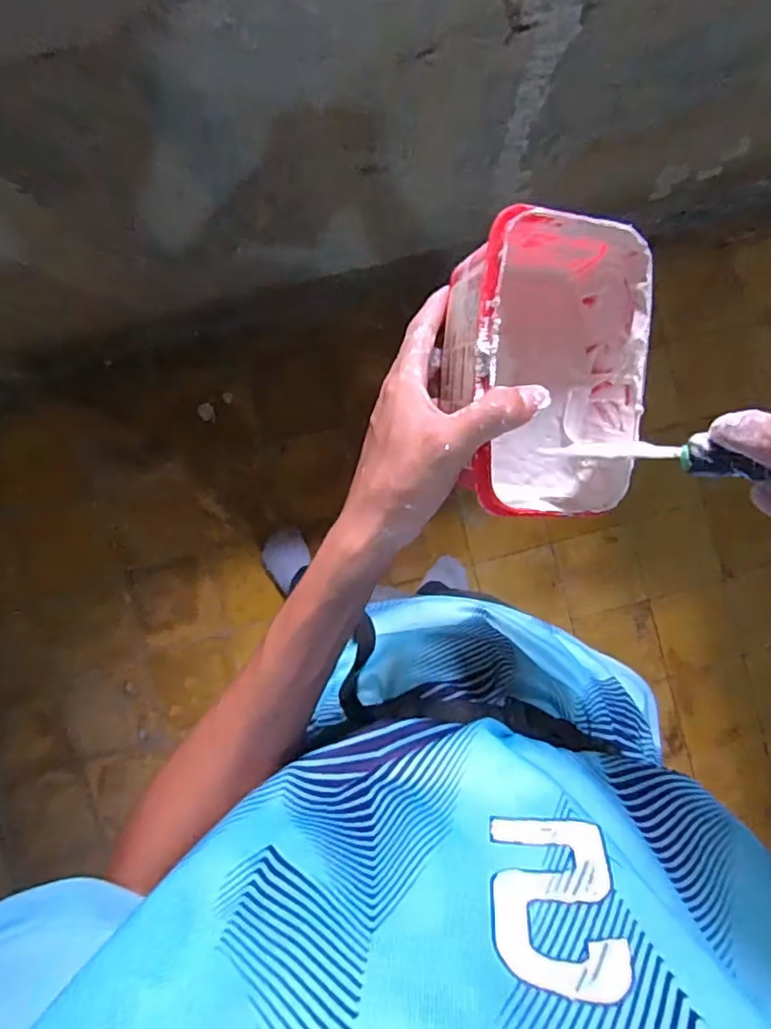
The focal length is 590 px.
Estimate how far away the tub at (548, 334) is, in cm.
33.9
